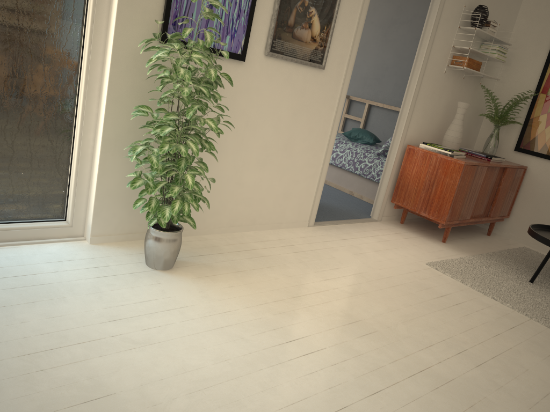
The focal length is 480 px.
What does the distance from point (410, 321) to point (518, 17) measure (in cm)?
363

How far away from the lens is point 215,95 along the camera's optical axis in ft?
7.26

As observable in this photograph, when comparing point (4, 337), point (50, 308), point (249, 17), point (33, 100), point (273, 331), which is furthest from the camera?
point (249, 17)

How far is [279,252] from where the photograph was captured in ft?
10.0

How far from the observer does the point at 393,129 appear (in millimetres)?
5723

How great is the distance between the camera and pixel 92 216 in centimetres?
254

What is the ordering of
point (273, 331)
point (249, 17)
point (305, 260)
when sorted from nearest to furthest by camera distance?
1. point (273, 331)
2. point (249, 17)
3. point (305, 260)

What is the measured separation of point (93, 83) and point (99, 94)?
0.06 m

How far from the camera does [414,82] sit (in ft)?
13.0

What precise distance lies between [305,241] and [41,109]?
186 centimetres

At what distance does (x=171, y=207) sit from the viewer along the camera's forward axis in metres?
2.22

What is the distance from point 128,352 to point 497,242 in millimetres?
3817

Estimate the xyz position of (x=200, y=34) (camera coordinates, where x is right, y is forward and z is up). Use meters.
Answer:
(-0.40, 2.55, 0.90)

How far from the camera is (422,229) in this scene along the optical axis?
14.3ft

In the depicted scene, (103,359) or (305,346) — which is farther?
(305,346)

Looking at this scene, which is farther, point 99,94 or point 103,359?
point 99,94

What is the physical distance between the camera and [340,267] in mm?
3030

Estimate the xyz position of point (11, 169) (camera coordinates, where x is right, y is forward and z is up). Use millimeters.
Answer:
(-1280, 2309, 159)

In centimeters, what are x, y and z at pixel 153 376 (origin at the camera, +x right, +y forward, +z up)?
(-42, 167, -61)

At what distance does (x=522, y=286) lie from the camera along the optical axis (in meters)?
3.38

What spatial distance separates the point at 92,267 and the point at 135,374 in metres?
0.83

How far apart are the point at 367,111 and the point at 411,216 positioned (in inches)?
72.4

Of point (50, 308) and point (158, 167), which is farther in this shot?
point (158, 167)
